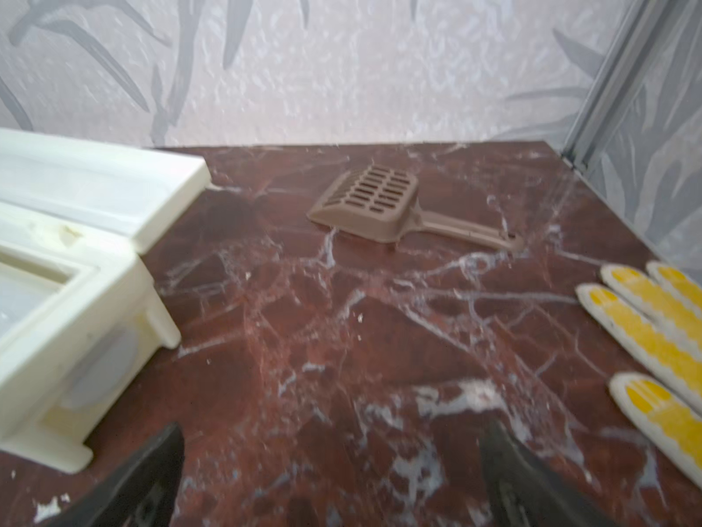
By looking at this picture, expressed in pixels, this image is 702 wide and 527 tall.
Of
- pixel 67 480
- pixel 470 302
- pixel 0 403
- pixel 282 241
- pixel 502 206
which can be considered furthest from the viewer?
pixel 502 206

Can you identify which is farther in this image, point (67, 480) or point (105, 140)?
point (105, 140)

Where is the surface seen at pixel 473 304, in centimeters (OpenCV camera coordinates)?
(9.1, 2.9, 23.1)

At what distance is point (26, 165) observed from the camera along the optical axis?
0.207m

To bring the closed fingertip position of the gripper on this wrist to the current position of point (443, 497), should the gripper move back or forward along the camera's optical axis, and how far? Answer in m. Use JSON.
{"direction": "forward", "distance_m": 0.055}

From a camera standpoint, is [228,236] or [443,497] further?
[228,236]

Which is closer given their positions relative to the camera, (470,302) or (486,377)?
(486,377)

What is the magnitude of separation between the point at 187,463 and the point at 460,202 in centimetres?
30.8

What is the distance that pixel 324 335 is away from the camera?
0.688 feet

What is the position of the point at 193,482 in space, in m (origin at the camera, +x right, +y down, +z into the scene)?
(-0.083, 0.107, 0.148)

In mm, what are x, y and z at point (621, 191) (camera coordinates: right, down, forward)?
(328, -82, 388)

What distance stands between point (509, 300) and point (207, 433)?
0.223 meters

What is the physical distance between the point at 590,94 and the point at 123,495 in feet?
1.786

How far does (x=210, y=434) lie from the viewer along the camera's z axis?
0.163m

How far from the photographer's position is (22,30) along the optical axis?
34.7 centimetres

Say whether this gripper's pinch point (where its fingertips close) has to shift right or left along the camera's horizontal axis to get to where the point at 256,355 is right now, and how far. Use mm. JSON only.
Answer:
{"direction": "left", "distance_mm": 59}

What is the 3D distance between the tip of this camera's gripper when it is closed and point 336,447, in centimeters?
8.0

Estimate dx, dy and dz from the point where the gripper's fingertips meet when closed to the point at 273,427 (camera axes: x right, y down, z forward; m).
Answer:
(-0.039, 0.037, 0.073)

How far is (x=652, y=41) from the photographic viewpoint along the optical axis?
34.2cm

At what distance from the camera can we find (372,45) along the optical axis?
36.9 cm

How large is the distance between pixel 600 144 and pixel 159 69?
0.584 metres

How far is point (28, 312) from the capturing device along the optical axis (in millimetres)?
127

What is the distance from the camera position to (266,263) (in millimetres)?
258

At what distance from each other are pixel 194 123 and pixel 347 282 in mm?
355

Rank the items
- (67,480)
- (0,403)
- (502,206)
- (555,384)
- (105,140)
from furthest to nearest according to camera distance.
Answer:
1. (105,140)
2. (502,206)
3. (555,384)
4. (67,480)
5. (0,403)

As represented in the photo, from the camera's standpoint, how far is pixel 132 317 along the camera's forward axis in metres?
0.155

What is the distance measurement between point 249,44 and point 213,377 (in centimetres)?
37.4
